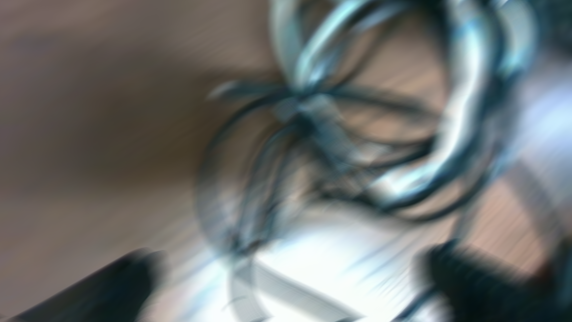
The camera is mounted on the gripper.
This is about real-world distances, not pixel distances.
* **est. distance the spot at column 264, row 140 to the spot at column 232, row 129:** 0.024 meters
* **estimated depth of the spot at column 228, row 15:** 0.209 meters
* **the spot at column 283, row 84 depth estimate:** 0.216 meters
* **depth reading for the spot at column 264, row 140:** 0.211 meters
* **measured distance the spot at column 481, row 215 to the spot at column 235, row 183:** 0.212 meters
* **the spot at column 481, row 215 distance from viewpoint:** 0.249 meters
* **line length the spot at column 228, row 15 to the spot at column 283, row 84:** 0.063 meters
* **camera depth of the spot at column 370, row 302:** 0.223 meters
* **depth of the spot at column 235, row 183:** 0.204 meters
